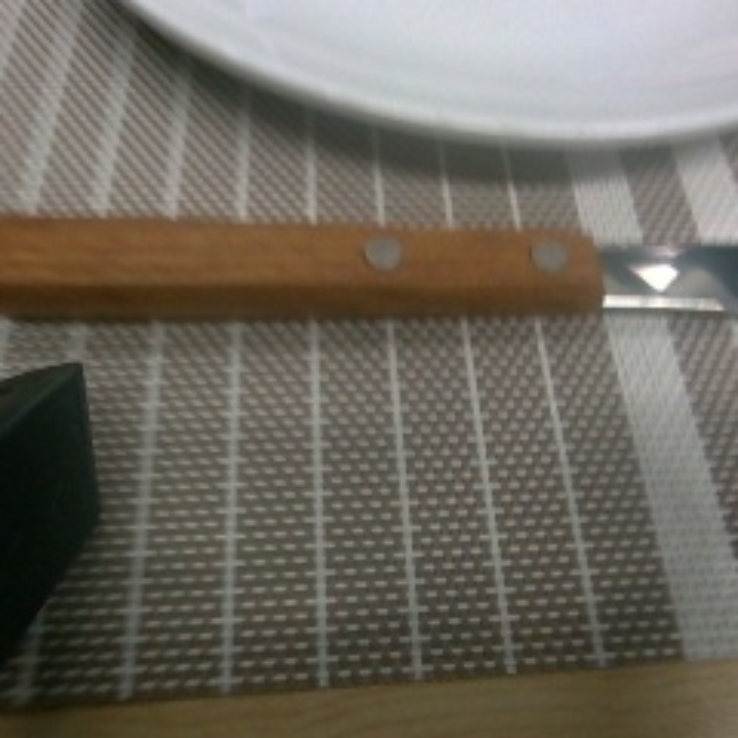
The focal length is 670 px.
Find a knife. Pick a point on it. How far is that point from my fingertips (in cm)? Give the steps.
Where the fingertips would meet: at (416, 413), depth ≈ 11.4 cm
Knife: at (296, 269), depth ≈ 10.6 cm
Forward = object depth - fingertip depth = 10.6 - 11.4 = -0.8 cm
Right of the fingertips ≈ -2.0 cm
Down from the fingertips ≈ -2.3 cm
Straight-line distance = √(forward² + right² + down²) = √((-0.8)² + (-2.0)² + (-2.3)²) = 3.2 cm
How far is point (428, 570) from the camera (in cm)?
9.7
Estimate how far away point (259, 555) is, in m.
0.10
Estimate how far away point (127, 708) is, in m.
0.09
